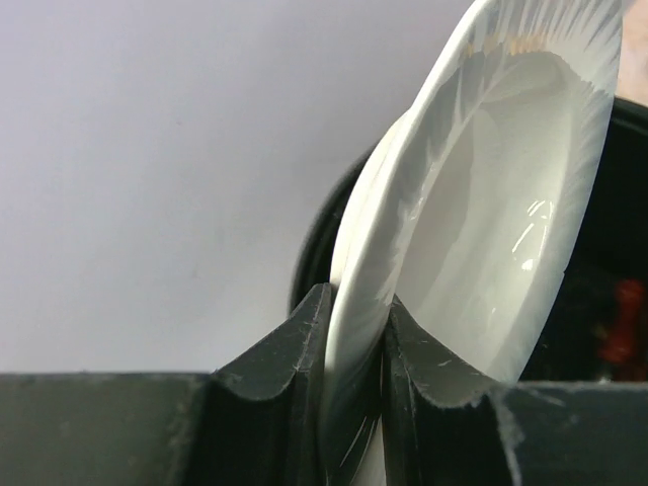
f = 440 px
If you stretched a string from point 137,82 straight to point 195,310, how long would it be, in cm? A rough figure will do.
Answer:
20 centimeters
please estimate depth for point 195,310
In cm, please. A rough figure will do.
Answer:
39 centimeters
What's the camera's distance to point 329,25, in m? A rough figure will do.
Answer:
0.31 meters
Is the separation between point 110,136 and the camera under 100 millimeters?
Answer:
nope
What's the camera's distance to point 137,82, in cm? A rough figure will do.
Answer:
26 centimeters
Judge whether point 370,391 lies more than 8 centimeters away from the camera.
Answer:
yep
